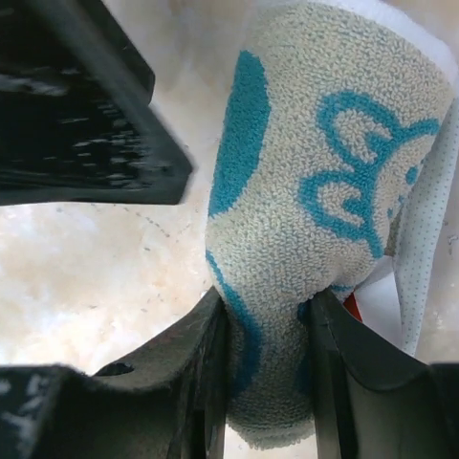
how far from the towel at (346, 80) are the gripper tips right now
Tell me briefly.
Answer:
0.077 m from the fingertips.
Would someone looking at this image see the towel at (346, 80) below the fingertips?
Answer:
No.
